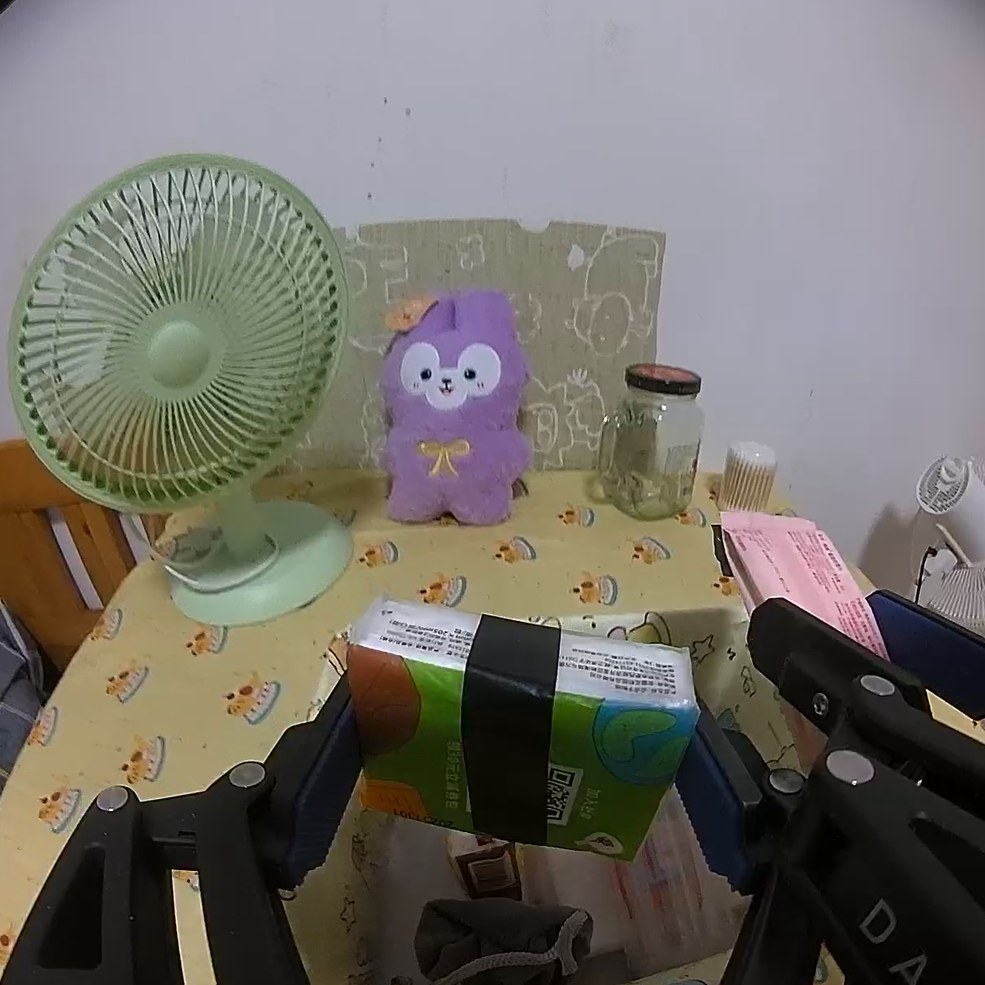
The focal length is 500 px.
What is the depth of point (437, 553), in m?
0.425
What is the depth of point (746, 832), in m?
0.063
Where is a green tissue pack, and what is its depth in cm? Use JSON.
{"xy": [531, 727], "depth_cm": 9.1}
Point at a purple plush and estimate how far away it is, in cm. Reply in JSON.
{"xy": [454, 416], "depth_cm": 42.2}
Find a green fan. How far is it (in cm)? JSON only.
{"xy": [179, 362], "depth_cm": 20.2}
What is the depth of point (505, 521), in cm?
47.3
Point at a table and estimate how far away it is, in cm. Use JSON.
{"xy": [200, 693], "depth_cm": 27.9}
